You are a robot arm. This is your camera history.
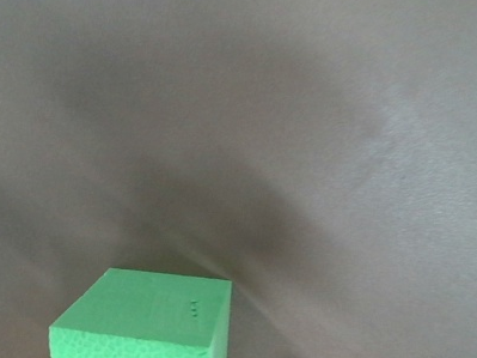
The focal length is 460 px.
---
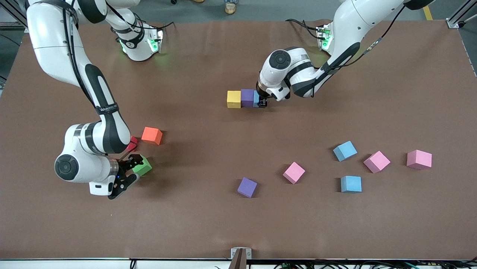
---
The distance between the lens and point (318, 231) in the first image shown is 20.4 centimeters.
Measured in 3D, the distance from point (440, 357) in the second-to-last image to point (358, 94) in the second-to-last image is 12.2 centimeters.
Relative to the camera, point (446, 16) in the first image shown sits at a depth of 18.7 centimeters.
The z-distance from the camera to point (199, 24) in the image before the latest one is 19.5 centimeters.
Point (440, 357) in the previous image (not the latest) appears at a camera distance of 20.9 centimeters.
